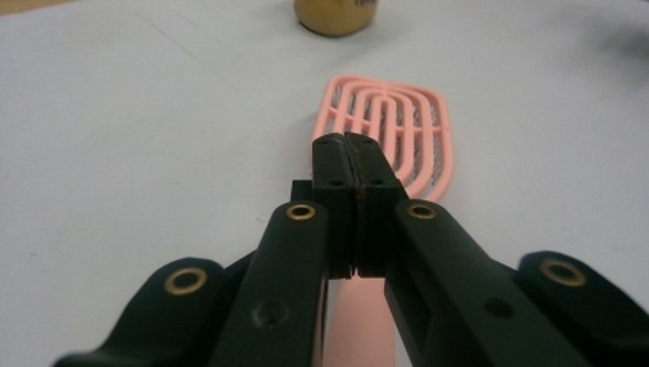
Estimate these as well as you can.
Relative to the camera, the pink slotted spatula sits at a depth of 7.3 in.
